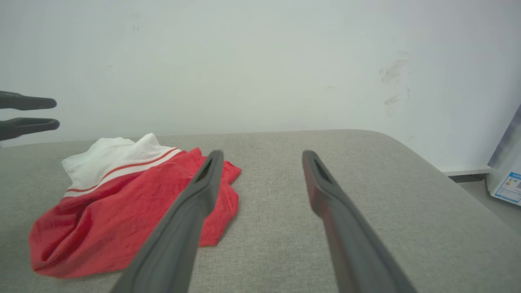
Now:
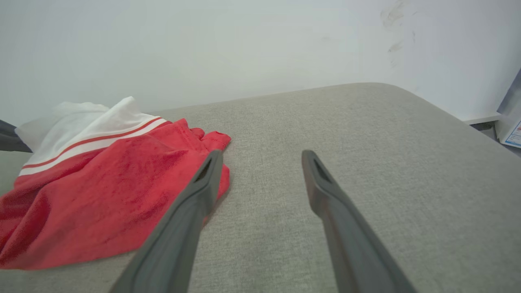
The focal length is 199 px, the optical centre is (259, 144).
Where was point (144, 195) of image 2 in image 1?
hidden
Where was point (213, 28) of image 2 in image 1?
[233, 69]
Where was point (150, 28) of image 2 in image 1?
[179, 63]
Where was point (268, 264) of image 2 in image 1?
[268, 281]
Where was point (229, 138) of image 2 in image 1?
[240, 169]
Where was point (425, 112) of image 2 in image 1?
[411, 163]
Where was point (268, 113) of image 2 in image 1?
[275, 150]
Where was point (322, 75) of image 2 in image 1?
[324, 117]
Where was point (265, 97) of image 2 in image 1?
[273, 134]
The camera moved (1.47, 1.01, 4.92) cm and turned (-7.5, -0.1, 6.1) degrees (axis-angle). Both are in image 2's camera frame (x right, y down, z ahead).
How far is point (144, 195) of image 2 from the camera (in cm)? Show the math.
In image 1: hidden, so can't triangulate
Depth ~ 17.5 cm
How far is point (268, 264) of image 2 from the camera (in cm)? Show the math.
In image 1: (268, 281)
Lens distortion: small
With the camera's turn undone = (268, 281) rotated by (7.5, 0.1, -6.1) degrees = (280, 244)
Parallax in y = 244 - 264 = -20 px
Pixels from centre = 244 - 144 = 100 px
Depth = (focal length * move down - pixels from centre * move ahead) / parallax = (199 * 1.01 - 100 * 4.92) / (-20) = (200.99 - 492) / (-20) = -291.01 / (-20) = 14.6 cm
